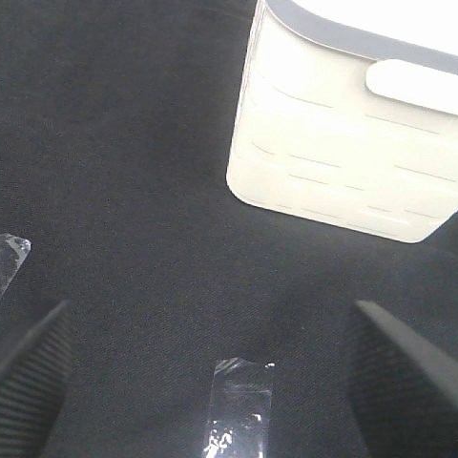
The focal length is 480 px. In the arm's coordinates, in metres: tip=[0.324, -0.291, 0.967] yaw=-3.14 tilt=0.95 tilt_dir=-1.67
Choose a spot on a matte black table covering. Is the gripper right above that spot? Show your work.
Matte black table covering: at (114, 143)
Going straight down, the gripper lands at: (149, 456)
Error right in the image ≈ -0.051 m
Error up in the image ≈ 0.281 m
Image right, in the arm's axes = (cos(yaw), sin(yaw)) = (cos(-3.14), sin(-3.14)) = (-1.000, -0.002)
Image up, in the arm's axes = (-sin(yaw), cos(yaw)) = (0.002, -1.000)
Move = error right × image right + error up × image up = -0.051 × (-1.000, -0.002) + 0.281 × (0.002, -1.000) = (0.052, -0.281) m
Target = tip + move = (0.324, -0.291) + (0.052, -0.281) = (0.376, -0.572) m
Distance to move = √(0.052² + (-0.281)²) = 0.286 m
Lined up (within 0.02 m)? 0.286 ≥ 0.02, so no
